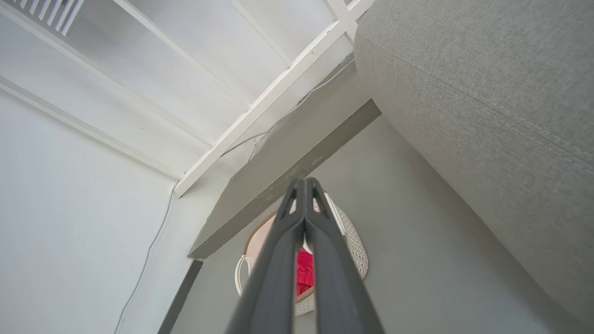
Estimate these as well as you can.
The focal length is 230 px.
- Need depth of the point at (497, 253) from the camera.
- roughly 34.8 cm
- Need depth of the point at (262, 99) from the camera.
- roughly 72.4 cm
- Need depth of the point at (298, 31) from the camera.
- roughly 85.6 cm
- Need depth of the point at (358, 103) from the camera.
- roughly 67.6 cm
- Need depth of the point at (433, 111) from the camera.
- roughly 23.6 cm
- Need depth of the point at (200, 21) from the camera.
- roughly 77.5 cm
